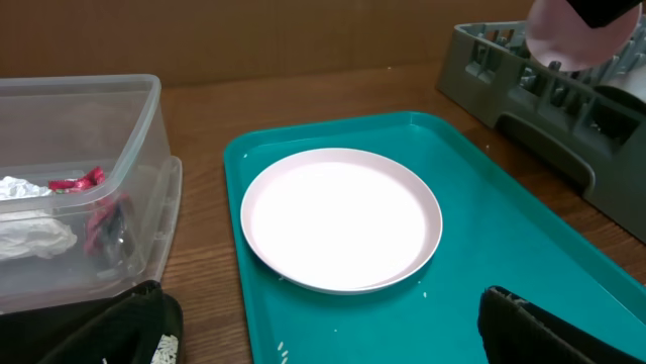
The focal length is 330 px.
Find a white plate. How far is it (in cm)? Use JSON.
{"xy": [341, 216], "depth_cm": 32.1}
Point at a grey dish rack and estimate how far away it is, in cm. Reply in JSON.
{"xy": [543, 104], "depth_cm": 40.6}
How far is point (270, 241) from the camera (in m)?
0.292
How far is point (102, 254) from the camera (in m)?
0.231
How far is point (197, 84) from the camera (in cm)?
56.5
